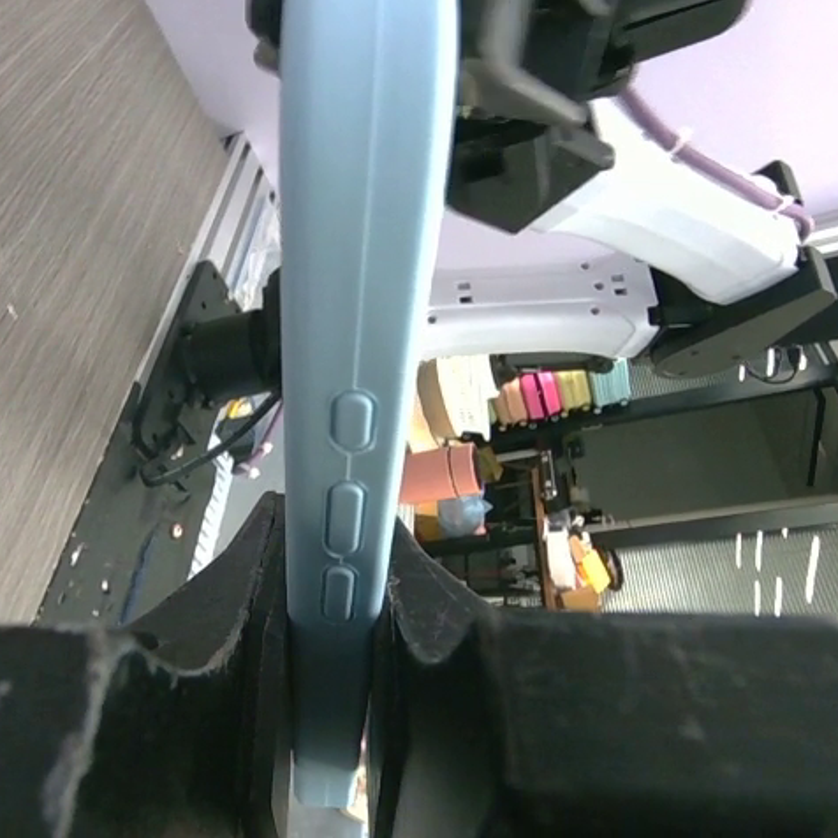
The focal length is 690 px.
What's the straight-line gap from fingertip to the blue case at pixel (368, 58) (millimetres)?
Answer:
I'd put it at 110 mm.
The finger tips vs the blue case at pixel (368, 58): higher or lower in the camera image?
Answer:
In the camera image, the finger tips appear lower than the blue case at pixel (368, 58).
